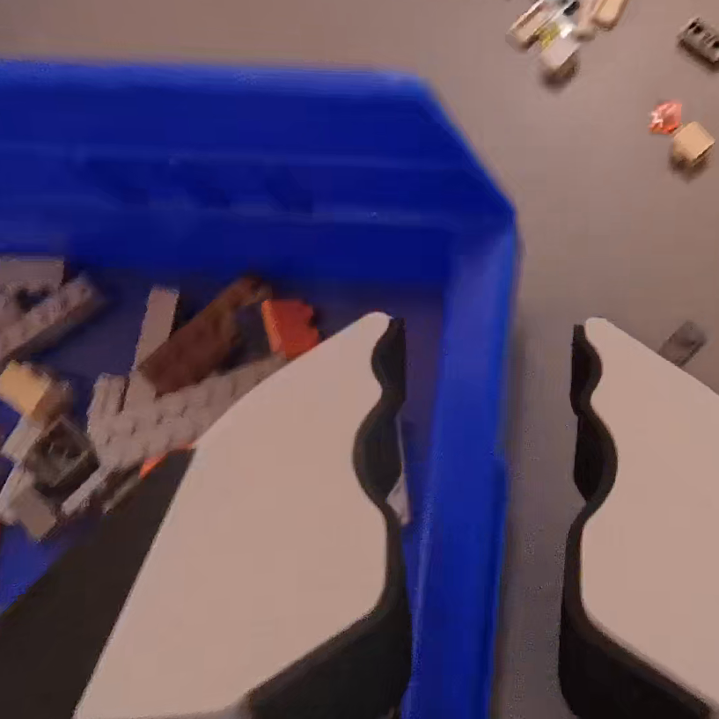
Is the point at (191, 181) more in the foreground than the point at (304, 501)? (yes/no)
no
Taking 7 inches as the threshold, is the point at (209, 405) beyond it from the camera? (yes/no)
yes
the point at (455, 263) or the point at (690, 713) nearer to camera
Answer in a sentence.
That's the point at (690, 713).
Depth reading at the point at (82, 139), in inches? Tell me briefly.
Looks like 7.0 inches.
What's the distance from my viewpoint to the point at (355, 238), in inches? Tell me briefly.
Somewhere near 8.0 inches.
